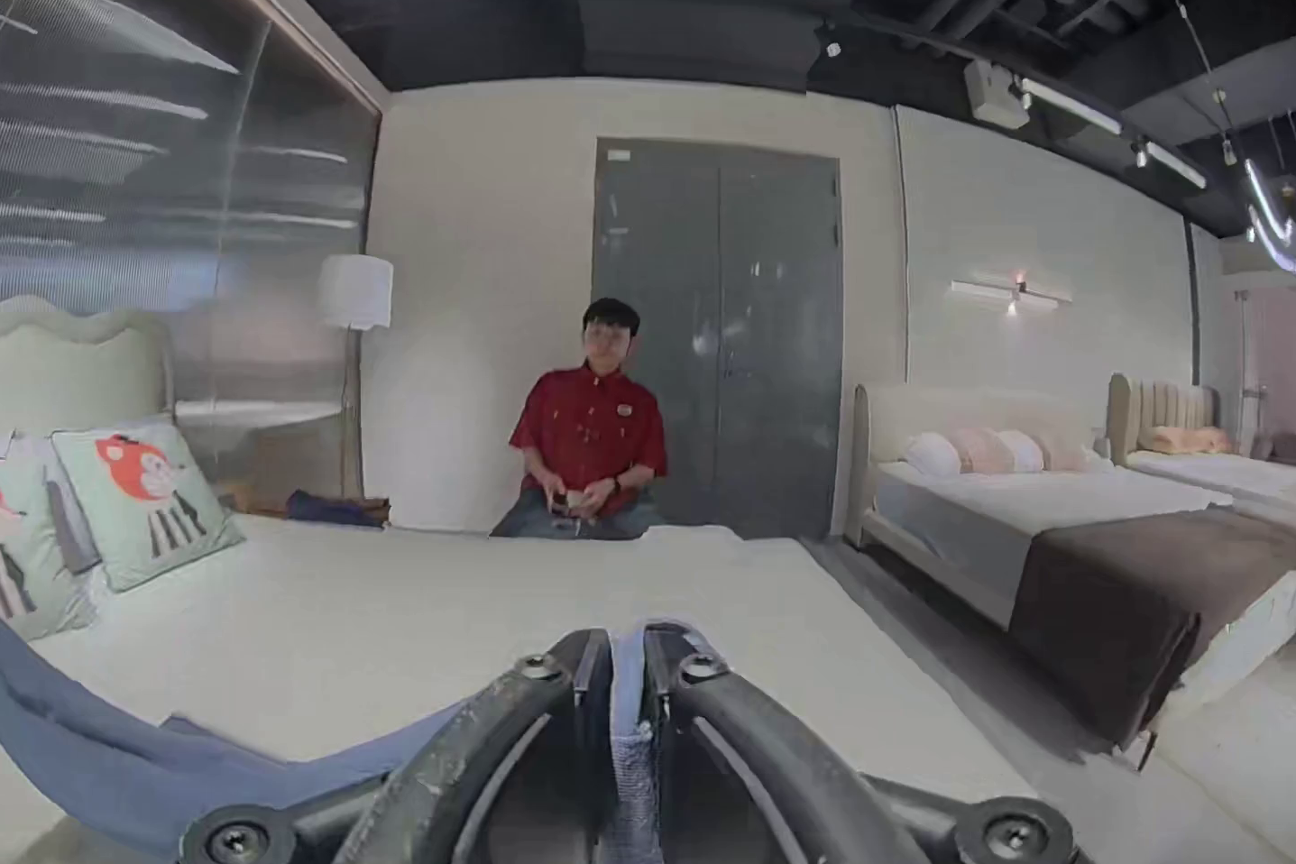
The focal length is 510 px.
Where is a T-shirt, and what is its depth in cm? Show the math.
Location: (593, 425)
Edge pixels: (509, 439), (659, 412)
Size in the image = √((659 - 509)² + (439 - 412)²) = 152 px
Real size ≈ 53.9 cm
Depth = focal length × real size / size in the image = 510 × 53.9 / 152 = 180.8 cm
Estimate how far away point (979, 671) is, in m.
1.344
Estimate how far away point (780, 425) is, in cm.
284.6
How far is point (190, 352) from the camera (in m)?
1.401
